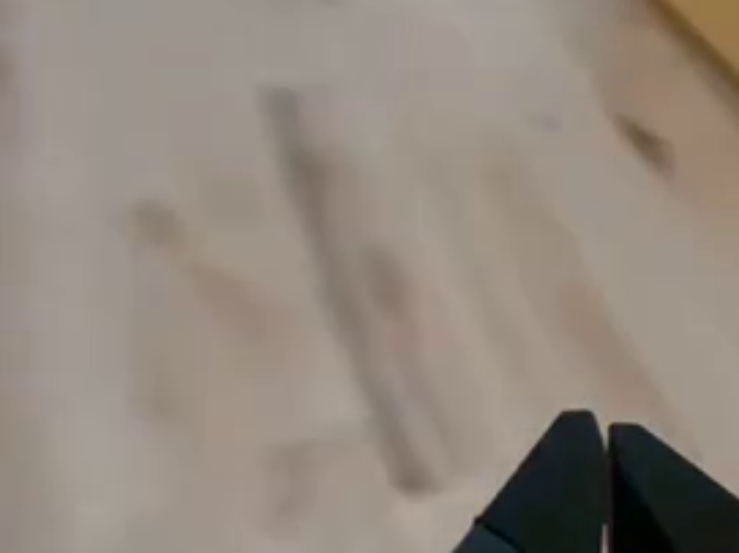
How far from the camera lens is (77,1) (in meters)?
0.436

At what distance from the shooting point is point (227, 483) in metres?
0.271

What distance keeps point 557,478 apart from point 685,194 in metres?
0.263

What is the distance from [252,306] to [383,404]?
0.203ft

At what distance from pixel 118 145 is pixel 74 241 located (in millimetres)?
49

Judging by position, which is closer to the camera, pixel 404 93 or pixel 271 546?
pixel 271 546

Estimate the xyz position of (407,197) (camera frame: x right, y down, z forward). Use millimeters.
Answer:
(16, -30, 335)

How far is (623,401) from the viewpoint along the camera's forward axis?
26.9cm

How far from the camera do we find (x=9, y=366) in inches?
12.14

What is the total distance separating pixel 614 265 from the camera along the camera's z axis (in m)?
0.304

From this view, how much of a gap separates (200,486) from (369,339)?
7.0 centimetres

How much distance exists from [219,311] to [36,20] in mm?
198

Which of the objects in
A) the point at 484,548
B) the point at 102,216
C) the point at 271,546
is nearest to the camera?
the point at 484,548

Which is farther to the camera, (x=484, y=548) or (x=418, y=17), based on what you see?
(x=418, y=17)

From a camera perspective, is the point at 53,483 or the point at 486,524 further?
the point at 53,483

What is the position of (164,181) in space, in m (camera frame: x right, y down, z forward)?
(-0.076, -0.036, 0.355)

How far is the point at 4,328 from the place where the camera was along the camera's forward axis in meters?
0.319

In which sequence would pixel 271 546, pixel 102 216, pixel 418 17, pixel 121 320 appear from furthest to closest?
pixel 418 17 → pixel 102 216 → pixel 121 320 → pixel 271 546

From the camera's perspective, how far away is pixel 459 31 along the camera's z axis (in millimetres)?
396

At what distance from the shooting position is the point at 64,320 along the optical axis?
0.318m

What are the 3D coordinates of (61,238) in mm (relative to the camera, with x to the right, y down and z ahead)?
(-109, -13, 342)

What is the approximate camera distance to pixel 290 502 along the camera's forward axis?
0.867ft

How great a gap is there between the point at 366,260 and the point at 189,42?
0.501 feet
